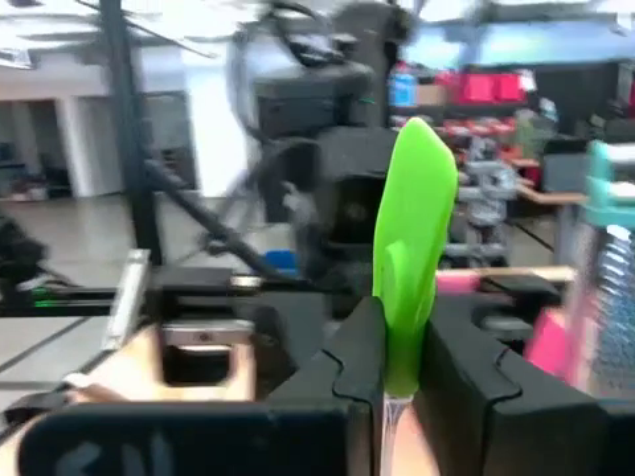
whether the point at (613, 386) is farther from the viewer than the green mini spatula at pixel (409, 226)
(Y/N)
Y

whether the point at (89, 68) is farther from the viewer than the point at (427, 168)
(Y/N)
Y

whether the point at (502, 205) is farther from the viewer than the point at (140, 115)
(Y/N)
Y

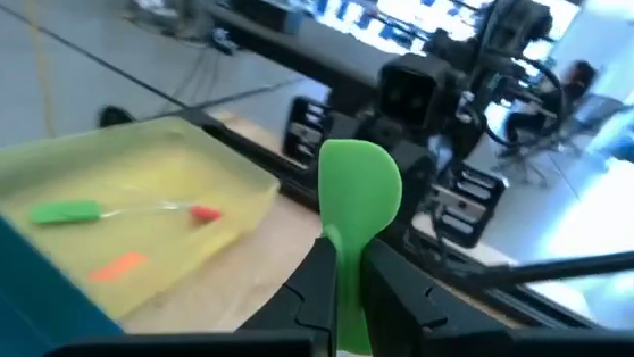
whether the point at (183, 100) is farther from the viewer than the blade at pixel (357, 194)
(Y/N)
Y

whether the point at (486, 202) is farther from the viewer than the point at (364, 256)
(Y/N)
Y

whether the point at (627, 189) is farther from the viewer than the point at (27, 67)
(Y/N)
Y

